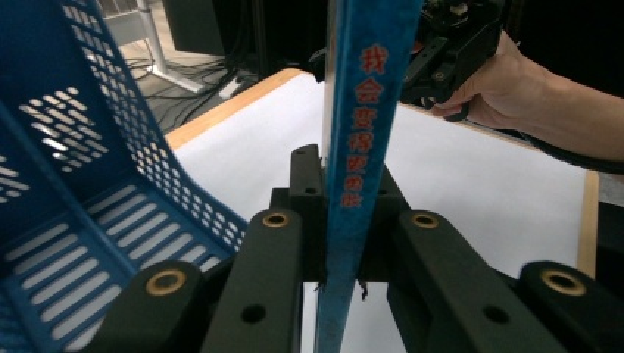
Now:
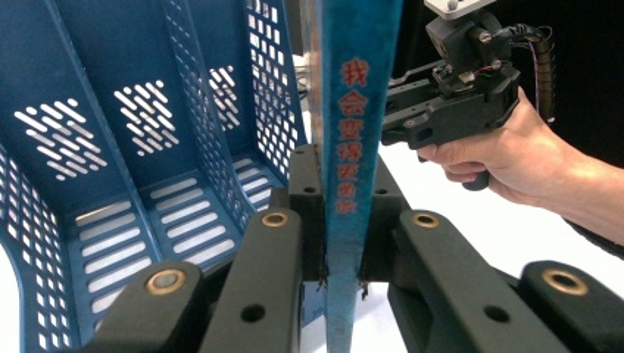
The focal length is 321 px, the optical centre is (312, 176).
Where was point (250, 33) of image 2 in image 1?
[82, 46]
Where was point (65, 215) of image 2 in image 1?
out of view
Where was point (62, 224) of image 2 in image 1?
out of view
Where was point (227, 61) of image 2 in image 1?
[65, 82]
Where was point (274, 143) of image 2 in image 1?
[150, 165]
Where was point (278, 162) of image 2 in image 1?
[161, 184]
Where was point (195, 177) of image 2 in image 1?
[66, 221]
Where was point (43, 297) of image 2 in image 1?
out of view
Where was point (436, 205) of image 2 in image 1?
hidden
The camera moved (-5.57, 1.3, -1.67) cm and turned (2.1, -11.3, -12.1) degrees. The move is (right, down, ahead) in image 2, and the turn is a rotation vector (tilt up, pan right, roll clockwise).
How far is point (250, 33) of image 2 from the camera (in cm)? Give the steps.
In image 1: (82, 46)
Lens distortion: small
Corrected for the turn = (82, 46) rotated by (-2.1, 11.3, 12.1) degrees = (195, 38)
Shift in x = 195 - 250 = -55 px
Pixels from centre = 195 - 312 = -117 px
Depth = (focal length * move right - pixels from centre * move ahead) / shift = (321 * (-5.57) - (-117) * (-1.67)) / (-55) = (-1787.97 - 195.39) / (-55) = -1983.36 / (-55) = 36.1 cm
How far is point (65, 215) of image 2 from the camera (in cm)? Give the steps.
In image 1: out of view, so can't triangulate
Depth by eye: about 36.8 cm
